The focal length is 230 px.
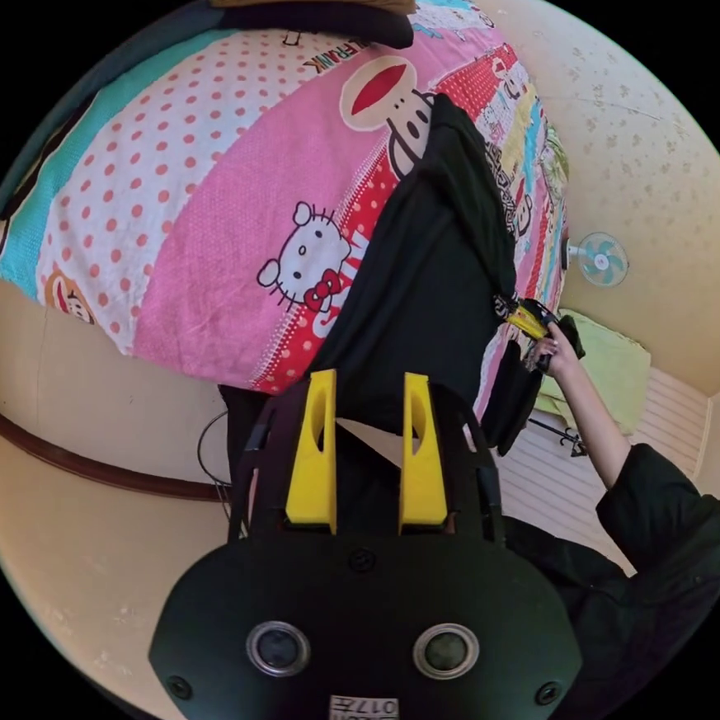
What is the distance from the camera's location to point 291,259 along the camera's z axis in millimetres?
191

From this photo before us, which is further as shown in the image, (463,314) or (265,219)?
(463,314)

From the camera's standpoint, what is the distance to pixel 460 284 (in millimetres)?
363

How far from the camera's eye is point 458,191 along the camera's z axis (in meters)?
0.27

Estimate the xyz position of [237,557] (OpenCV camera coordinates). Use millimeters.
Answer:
(-32, 49, 41)

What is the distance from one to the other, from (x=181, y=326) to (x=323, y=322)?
0.13m

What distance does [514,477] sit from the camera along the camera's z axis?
2259 mm

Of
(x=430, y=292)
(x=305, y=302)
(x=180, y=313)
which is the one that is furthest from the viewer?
(x=430, y=292)

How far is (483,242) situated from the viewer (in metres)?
0.37

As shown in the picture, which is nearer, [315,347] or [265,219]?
[265,219]

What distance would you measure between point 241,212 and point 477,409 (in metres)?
0.66

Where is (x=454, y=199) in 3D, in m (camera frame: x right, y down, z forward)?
(0.133, -0.237, 0.279)

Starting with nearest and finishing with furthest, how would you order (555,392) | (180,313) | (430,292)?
(180,313), (430,292), (555,392)

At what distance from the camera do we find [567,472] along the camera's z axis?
68.17 inches

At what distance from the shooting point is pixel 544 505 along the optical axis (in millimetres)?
1839

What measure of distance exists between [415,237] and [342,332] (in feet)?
0.51

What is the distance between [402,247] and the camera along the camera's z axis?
258mm

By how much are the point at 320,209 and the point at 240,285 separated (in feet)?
0.33

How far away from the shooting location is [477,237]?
0.35 metres

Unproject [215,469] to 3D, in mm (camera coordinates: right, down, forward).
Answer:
(-681, 492, 892)

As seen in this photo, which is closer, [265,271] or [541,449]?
[265,271]

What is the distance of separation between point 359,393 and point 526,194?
0.83 meters

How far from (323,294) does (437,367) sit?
0.780ft
